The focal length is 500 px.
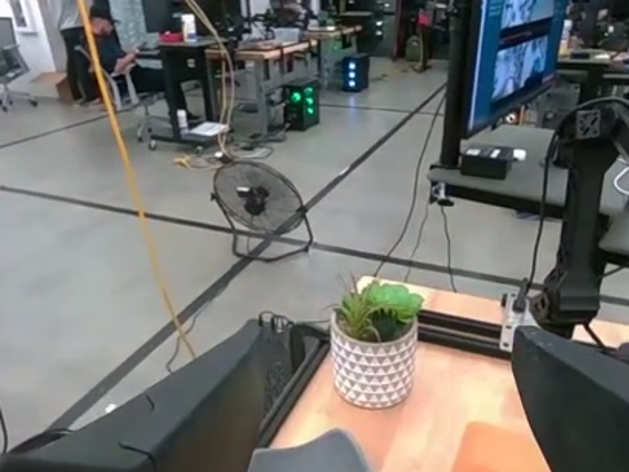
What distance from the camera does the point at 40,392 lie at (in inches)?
80.96

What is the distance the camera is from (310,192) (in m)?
3.975

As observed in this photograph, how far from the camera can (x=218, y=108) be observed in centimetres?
527.1

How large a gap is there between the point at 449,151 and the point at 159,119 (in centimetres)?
482.7

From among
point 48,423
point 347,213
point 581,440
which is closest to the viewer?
point 581,440

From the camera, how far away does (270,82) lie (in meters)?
5.328

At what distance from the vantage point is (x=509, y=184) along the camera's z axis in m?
1.210

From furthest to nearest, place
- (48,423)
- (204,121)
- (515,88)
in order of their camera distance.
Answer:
(204,121), (48,423), (515,88)

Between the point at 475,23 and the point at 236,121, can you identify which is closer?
the point at 475,23

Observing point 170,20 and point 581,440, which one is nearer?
point 581,440

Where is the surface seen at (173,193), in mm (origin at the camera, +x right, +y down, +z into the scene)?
(-1112, -333, 4029)

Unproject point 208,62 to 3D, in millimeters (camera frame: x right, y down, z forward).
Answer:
(-1020, -1687, 4970)

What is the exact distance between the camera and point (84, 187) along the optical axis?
162.97 inches

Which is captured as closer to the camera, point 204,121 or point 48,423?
point 48,423

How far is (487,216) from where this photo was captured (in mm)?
3465

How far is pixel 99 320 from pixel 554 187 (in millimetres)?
2189

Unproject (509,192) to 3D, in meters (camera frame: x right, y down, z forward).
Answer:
(0.469, -0.105, 1.180)

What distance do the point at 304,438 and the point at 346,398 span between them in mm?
98

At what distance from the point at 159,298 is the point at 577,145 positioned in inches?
92.73

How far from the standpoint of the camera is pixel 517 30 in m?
1.224

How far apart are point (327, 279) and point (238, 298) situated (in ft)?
1.674

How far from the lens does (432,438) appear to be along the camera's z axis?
69.8 cm

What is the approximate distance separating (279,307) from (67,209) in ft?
6.928
